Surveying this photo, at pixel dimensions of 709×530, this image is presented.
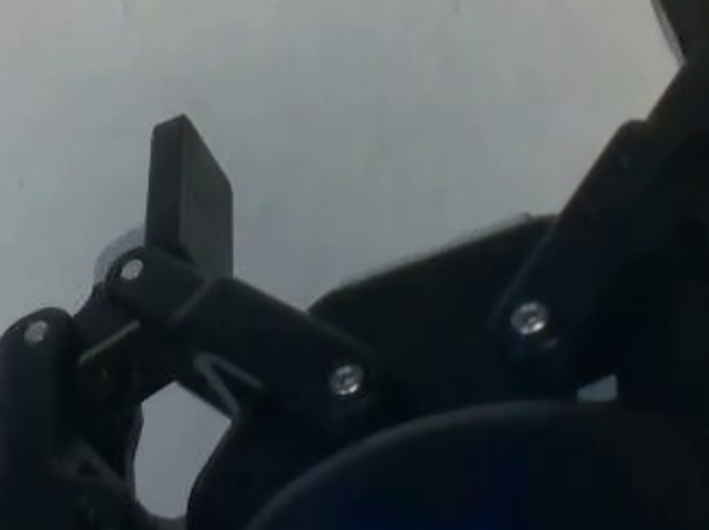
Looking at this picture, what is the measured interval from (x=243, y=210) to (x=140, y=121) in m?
0.045

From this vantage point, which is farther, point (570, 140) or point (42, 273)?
point (42, 273)

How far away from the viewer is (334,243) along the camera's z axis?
43.9cm

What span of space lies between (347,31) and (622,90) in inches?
3.32

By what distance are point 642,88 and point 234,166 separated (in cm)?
12.9

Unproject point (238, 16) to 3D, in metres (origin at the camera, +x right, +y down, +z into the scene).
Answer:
(-0.036, -0.077, 0.406)

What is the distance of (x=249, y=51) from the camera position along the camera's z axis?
1.348ft

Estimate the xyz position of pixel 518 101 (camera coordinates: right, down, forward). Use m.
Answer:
(0.050, -0.050, 0.411)

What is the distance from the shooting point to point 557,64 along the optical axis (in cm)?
40.5

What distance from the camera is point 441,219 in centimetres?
43.1

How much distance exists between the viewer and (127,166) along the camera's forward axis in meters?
0.433

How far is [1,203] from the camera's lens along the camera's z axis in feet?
1.456

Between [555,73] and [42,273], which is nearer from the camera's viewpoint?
[555,73]

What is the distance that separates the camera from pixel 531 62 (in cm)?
40.5

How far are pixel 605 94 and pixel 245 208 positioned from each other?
119 millimetres

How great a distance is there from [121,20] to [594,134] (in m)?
0.151

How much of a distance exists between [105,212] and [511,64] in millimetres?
143

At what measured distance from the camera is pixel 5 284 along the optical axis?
1.502 feet

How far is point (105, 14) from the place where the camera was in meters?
0.410

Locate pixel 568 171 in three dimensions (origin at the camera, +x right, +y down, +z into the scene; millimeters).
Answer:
(66, -29, 420)
